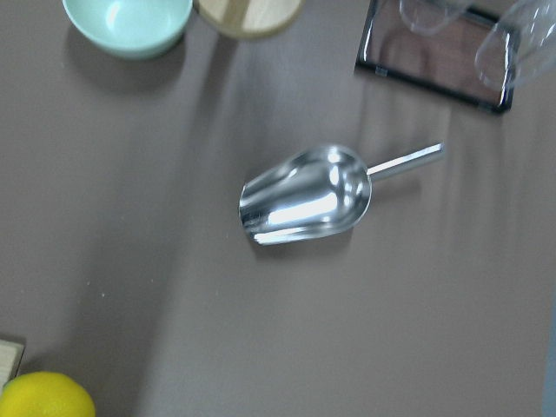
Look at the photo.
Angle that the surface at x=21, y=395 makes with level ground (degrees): 29 deg
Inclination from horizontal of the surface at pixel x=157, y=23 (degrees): 8 deg
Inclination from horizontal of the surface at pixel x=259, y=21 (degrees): 2 deg
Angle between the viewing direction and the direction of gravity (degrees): 14 deg
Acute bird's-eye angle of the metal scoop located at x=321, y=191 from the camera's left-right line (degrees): 27 deg
